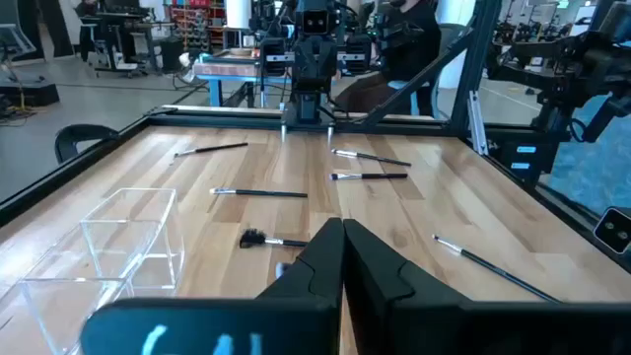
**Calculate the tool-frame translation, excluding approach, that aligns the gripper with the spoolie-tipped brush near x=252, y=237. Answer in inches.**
left: 3.4 inches, down: 5.3 inches

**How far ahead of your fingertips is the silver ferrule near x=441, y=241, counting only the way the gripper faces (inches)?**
9.7 inches

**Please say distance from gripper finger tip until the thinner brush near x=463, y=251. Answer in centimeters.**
31.3 centimeters

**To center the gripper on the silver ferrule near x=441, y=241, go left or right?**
right

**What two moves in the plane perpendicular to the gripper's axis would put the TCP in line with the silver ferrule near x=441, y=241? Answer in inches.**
right: 5.5 inches, down: 5.8 inches

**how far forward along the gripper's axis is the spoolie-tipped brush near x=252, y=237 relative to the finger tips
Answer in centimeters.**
23.2 centimeters

